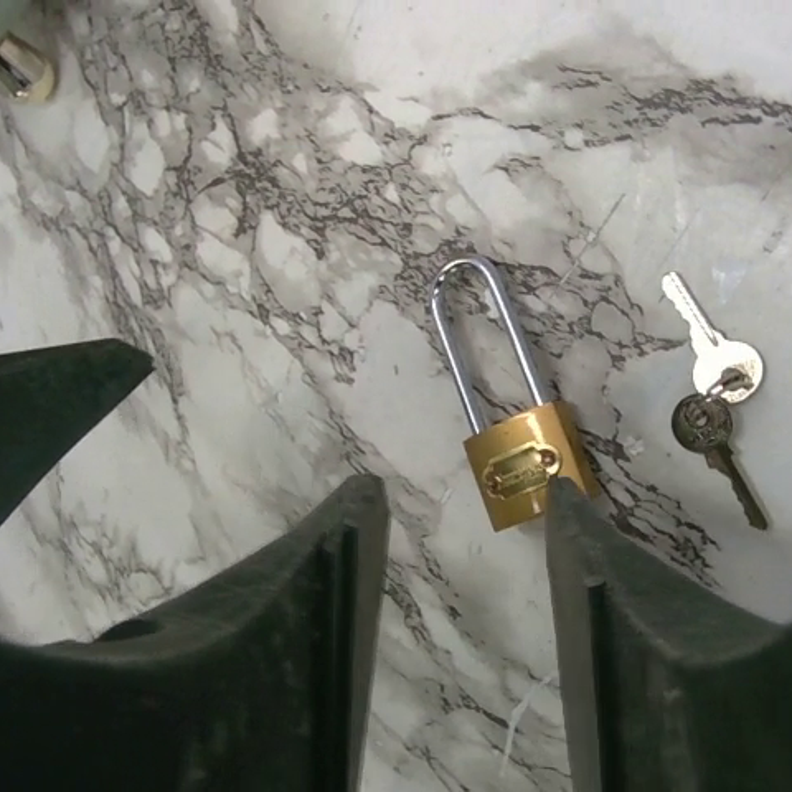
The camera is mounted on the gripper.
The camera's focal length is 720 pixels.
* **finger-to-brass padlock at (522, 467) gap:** 3.4 cm.
